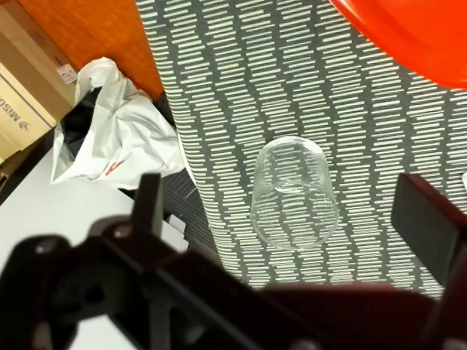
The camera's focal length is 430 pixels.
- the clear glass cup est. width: 4 inches
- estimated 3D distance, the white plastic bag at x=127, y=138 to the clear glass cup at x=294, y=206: 21 inches
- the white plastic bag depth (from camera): 38 inches
